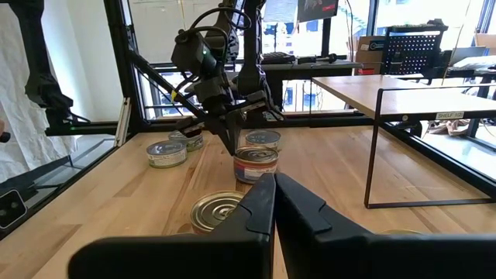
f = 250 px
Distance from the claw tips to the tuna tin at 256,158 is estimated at 0.340 metres.
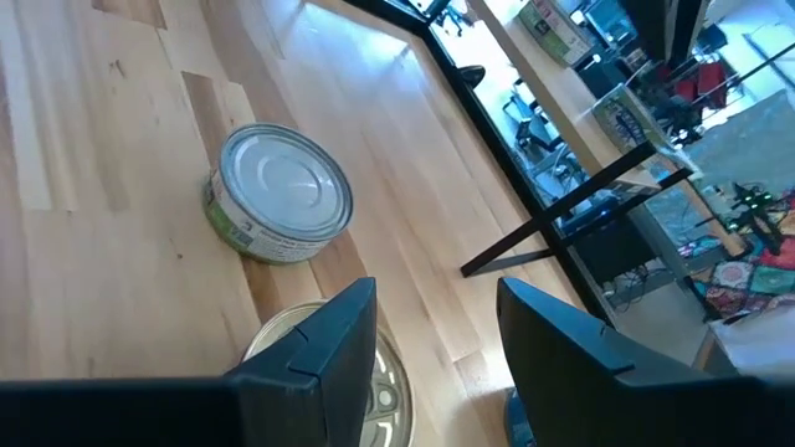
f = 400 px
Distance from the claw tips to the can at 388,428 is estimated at 0.106 metres.
